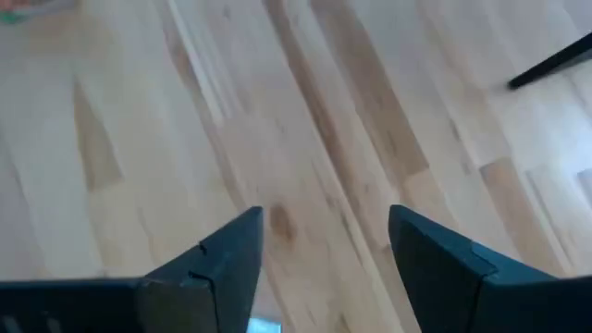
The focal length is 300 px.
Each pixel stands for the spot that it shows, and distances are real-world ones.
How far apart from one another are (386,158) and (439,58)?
124 mm

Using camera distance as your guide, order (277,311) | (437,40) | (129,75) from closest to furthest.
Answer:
(277,311)
(129,75)
(437,40)

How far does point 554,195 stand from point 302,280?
0.862 ft

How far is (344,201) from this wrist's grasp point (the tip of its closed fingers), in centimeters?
17.5

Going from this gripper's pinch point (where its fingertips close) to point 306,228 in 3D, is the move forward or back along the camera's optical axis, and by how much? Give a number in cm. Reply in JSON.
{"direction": "forward", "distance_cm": 16.6}

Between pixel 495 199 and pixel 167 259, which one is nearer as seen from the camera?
pixel 167 259

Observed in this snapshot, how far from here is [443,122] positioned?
0.301m

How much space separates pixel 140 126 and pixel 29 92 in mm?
107

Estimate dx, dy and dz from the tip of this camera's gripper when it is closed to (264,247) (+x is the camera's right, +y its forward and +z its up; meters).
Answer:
(-0.045, 0.160, -0.054)

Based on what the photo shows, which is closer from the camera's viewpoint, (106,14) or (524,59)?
(106,14)

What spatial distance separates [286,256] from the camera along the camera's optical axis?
0.884ft

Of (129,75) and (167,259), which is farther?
(129,75)

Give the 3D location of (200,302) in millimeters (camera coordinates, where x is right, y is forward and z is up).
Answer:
(-18, 54, -25)

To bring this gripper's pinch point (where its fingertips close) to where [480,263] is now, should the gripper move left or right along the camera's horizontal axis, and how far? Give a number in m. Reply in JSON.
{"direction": "right", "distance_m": 0.028}

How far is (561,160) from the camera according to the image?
0.995ft

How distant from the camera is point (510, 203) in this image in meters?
0.292

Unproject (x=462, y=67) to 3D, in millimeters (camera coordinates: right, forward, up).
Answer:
(169, 313, 104)

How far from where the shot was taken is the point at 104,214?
0.264m

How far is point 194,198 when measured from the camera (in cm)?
27.2

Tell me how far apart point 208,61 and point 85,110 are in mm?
123

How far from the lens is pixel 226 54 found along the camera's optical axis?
0.297 metres

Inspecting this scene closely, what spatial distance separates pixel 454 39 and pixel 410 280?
31.3cm

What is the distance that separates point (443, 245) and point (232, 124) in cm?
24.3

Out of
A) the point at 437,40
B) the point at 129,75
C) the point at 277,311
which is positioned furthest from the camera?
the point at 437,40

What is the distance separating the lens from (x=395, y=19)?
31.6cm

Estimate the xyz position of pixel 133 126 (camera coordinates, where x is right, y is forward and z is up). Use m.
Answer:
(-0.157, 0.278, 0.037)

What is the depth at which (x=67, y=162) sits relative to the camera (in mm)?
269
